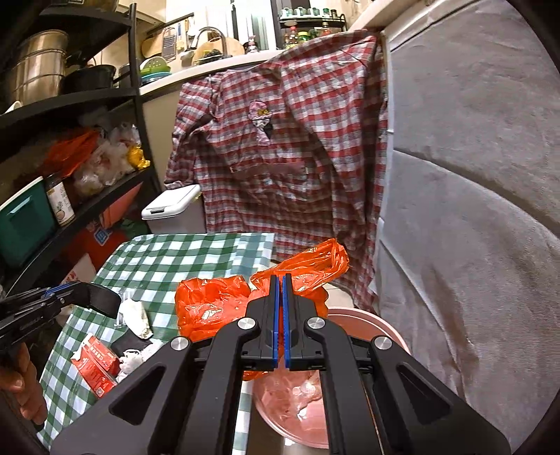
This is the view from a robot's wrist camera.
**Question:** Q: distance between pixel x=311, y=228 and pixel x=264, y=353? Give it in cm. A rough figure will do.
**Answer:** Roughly 68 centimetres.

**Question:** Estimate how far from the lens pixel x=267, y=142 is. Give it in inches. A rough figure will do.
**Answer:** Roughly 25 inches.

